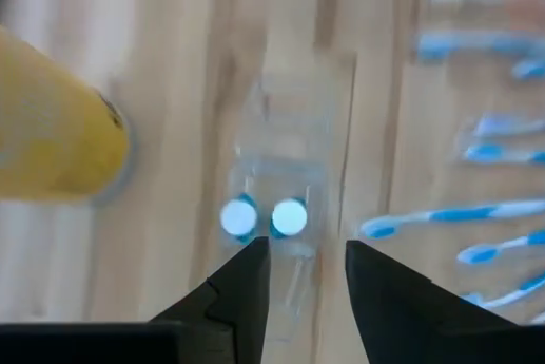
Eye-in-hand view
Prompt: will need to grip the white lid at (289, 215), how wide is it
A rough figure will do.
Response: The span of the white lid at (289, 215) from edge to edge is 2 centimeters.

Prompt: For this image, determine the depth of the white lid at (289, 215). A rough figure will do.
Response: From where the picture was taken, the white lid at (289, 215) is about 23 centimeters away.

